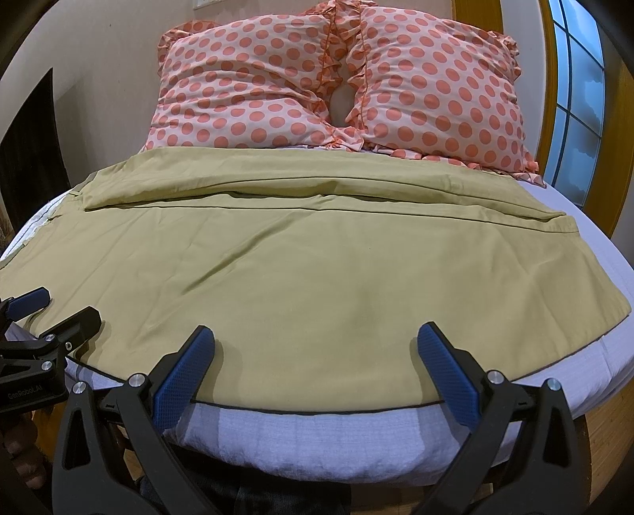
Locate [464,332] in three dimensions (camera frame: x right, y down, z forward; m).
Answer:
(0.081, 0.041, 0.112)

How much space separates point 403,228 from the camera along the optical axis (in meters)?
0.19

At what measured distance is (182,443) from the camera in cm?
7.2

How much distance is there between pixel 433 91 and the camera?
1.034 feet

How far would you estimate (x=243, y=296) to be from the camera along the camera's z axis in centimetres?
13.8

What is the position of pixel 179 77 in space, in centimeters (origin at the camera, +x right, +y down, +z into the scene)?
(-31.9, -42.0, 38.3)

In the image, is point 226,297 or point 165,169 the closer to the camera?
point 226,297

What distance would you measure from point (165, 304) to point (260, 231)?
9.3 cm

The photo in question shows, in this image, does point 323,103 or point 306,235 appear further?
point 323,103

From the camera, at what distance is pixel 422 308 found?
128mm

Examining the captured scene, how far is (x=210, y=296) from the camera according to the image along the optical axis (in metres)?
0.14

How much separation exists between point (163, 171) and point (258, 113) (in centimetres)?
20.4

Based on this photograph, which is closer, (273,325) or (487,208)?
(273,325)

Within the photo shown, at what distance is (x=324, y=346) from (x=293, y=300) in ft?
0.11

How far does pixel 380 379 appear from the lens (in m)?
0.10

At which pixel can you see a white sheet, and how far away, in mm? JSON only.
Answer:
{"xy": [317, 432], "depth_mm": 79}

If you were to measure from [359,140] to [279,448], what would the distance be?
445 mm

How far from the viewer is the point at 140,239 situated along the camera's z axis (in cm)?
18.6

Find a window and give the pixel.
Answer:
(579, 91)
